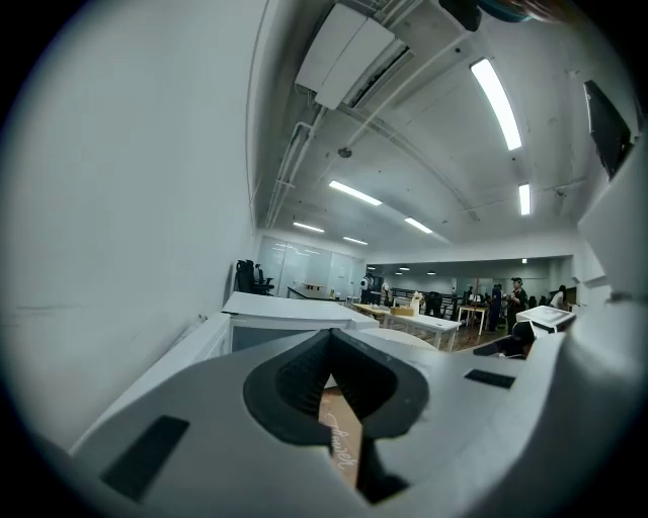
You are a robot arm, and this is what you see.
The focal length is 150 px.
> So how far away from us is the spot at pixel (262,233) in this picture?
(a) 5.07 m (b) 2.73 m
a
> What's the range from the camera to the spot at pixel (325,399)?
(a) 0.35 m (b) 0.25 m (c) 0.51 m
a
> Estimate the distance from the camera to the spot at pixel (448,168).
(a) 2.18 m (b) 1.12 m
a
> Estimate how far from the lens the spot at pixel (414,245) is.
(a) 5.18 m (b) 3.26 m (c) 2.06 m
a
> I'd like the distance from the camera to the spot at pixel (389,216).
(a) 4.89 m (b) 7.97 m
a
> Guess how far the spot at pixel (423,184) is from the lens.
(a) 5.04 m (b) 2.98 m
b
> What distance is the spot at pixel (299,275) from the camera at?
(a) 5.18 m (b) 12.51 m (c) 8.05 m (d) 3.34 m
a
